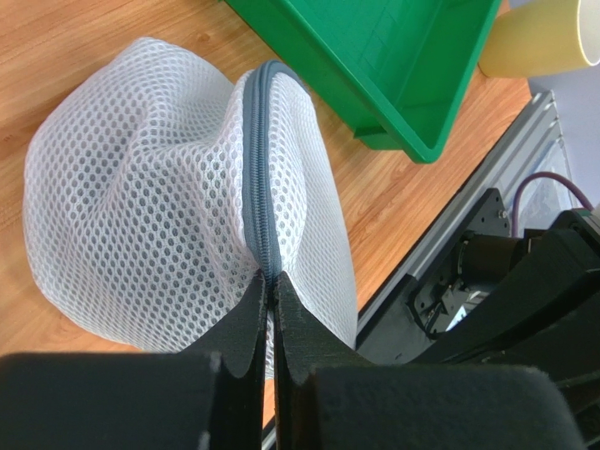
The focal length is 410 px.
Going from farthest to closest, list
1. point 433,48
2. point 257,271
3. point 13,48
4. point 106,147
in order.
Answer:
point 433,48
point 13,48
point 106,147
point 257,271

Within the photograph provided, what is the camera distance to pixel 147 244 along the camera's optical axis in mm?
152

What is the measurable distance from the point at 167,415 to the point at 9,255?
0.225m

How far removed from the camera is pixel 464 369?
0.034 meters

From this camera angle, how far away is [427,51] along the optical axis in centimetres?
39.6

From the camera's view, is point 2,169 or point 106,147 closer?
point 106,147

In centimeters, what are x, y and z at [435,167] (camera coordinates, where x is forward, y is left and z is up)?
(43.8, -14.2, 6.1)

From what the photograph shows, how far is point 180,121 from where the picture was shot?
16.3 centimetres

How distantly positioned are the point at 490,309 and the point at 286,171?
0.105m

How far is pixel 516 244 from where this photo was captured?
41.4 cm

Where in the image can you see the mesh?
(140, 206)

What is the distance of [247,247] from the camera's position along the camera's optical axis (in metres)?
0.138

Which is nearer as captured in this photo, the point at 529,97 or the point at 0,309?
the point at 0,309

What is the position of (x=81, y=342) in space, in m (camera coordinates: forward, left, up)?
(0.228, 0.128, -0.069)

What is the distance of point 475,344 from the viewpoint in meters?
0.174

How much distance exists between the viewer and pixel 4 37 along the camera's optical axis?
19.6 centimetres

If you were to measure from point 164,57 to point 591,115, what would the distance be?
25.14 inches

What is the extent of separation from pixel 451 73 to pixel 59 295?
13.50 inches
